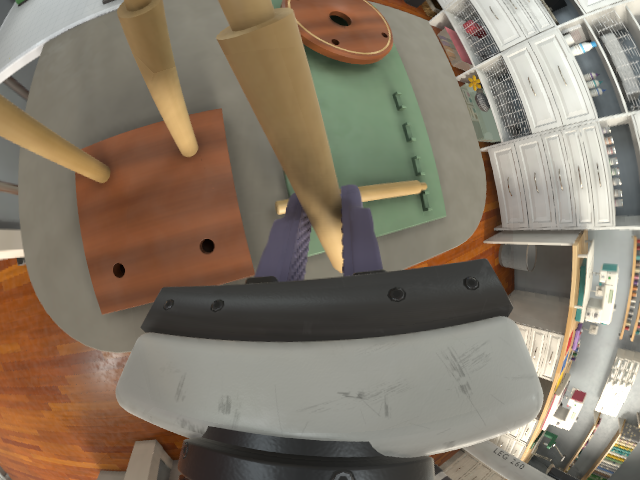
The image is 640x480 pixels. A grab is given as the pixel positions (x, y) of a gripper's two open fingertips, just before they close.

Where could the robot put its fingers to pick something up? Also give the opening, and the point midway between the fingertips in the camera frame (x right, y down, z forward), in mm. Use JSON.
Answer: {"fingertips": [[393, 115], [420, 148]], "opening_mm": 71, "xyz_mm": [144, -177, 361]}

